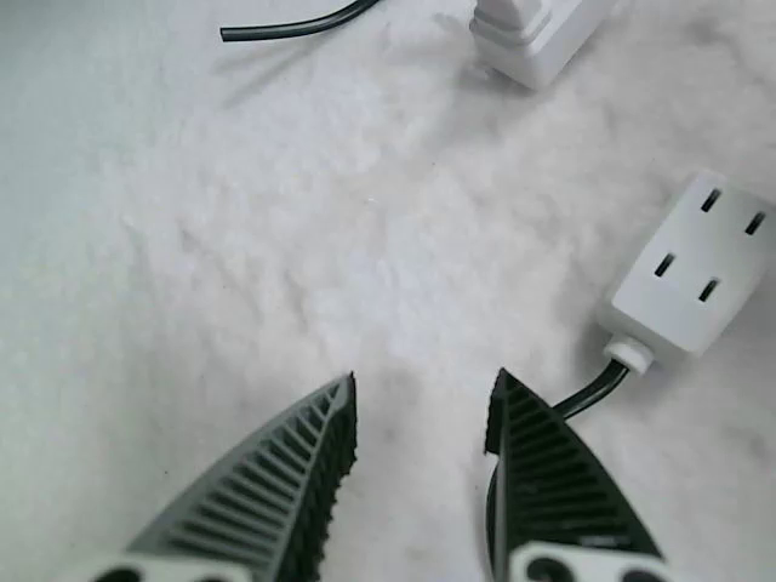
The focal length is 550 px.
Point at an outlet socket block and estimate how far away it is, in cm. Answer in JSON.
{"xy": [689, 269], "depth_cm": 13.8}
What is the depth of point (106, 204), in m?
0.219
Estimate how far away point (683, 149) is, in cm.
16.6
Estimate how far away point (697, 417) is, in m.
0.146
